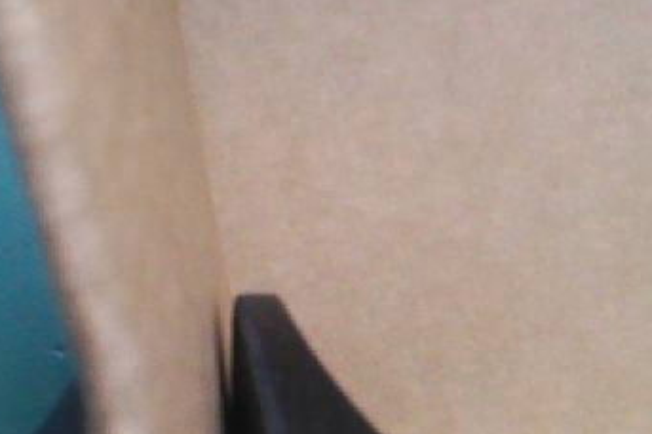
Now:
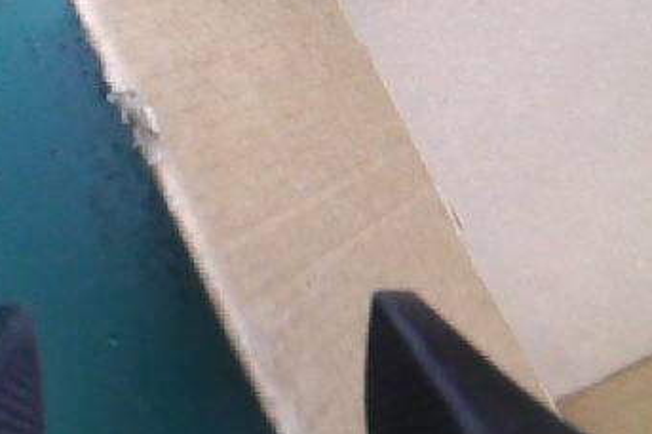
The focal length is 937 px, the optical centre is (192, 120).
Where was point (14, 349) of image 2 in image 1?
on the gripper
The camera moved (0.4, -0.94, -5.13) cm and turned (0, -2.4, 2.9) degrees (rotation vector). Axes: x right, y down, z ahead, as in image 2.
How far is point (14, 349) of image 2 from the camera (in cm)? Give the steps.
Same point in image 1: it moves with the camera, so can't triangulate
Depth ≈ 10.4 cm
